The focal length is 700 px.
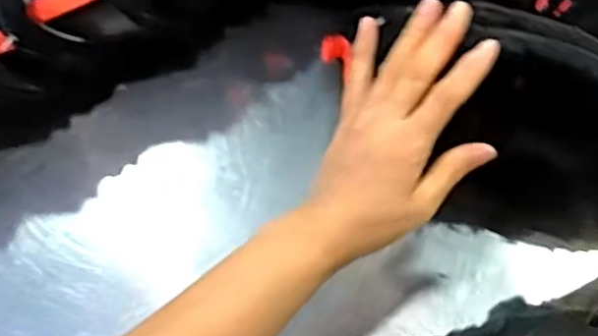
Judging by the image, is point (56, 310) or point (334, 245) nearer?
point (334, 245)

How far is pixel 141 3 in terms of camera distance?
58.4 centimetres

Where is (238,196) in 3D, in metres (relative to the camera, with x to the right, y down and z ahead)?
(-0.045, 0.025, 0.595)

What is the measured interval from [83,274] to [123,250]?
3.2cm

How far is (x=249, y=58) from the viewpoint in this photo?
2.210 feet

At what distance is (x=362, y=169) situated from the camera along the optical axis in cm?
41.0

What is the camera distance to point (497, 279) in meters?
0.49

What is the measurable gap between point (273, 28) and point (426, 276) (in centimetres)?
29.1

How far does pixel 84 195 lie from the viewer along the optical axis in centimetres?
59.7

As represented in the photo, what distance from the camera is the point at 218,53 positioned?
2.140ft

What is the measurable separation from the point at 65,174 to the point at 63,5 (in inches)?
5.12

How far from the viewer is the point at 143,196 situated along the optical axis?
0.60m

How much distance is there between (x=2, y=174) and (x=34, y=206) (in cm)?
4.4

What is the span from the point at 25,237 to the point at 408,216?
1.010 feet

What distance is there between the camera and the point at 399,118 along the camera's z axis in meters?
0.41

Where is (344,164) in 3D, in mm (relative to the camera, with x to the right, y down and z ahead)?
(29, -2, 422)

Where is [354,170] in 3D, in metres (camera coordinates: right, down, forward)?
(0.034, 0.002, 0.412)

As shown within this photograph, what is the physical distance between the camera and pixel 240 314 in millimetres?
390

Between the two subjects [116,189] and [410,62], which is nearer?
[410,62]

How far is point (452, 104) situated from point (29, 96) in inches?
13.98
